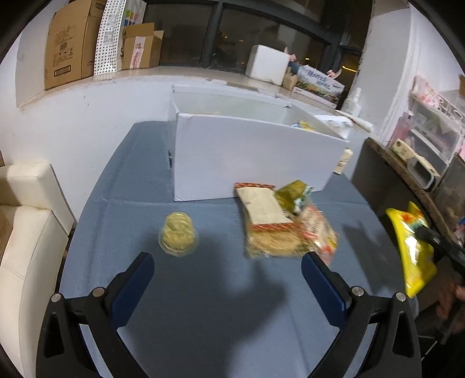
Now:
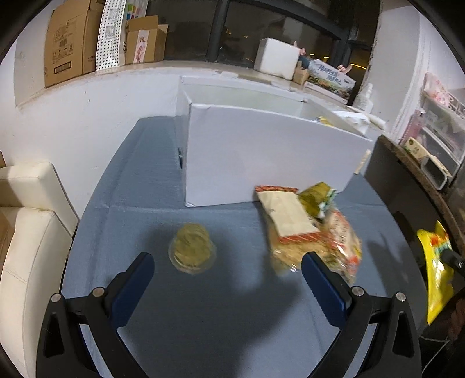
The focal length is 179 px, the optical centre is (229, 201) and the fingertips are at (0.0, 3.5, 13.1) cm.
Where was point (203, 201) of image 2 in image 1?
[190, 196]
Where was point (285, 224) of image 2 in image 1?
[259, 215]
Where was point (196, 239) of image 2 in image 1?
[181, 226]
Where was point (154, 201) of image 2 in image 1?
[147, 197]
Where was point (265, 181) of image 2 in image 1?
[244, 179]
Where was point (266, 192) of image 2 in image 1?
[244, 188]
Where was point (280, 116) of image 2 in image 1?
[260, 123]
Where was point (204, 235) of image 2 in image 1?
[188, 223]
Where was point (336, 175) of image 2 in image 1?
[316, 175]
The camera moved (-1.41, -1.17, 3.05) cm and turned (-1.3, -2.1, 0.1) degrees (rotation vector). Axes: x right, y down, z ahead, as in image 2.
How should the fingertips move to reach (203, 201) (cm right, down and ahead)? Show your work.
Same point in image 1: (190, 196)
Lens distortion: small
With the camera's turn undone = (190, 196) rotated by (1.3, 2.1, -0.1) degrees = (197, 192)
Parallax in y = 192 - 201 = -9 px, too small to triangulate
Estimated depth ≈ 20.6 cm
Right of the camera = (x - centre x) · depth / focal length = (203 - 229) · 20.6 / 179 = -3.0 cm
Down from the camera = (y - centre y) · depth / focal length = (201 - 201) · 20.6 / 179 = 0.0 cm
From the fingertips = (right, down, depth) - fingertips = (-3.0, 0.0, 20.6) - (0.0, 3.5, 13.1) = (-3.0, -3.5, 7.5) cm
Between the fingers? no
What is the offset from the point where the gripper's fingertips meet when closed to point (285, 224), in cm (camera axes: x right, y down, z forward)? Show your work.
Same point in image 1: (259, 215)
Lens distortion: too large to triangulate
Estimated depth ≈ 17.1 cm
Right of the camera ≈ 5.6 cm
Down from the camera ≈ 2.3 cm
From the fingertips = (right, down, depth) - fingertips = (5.6, 2.3, 17.1) - (0.0, 3.5, 13.1) = (5.6, -1.2, 4.0) cm
Between the fingers? no
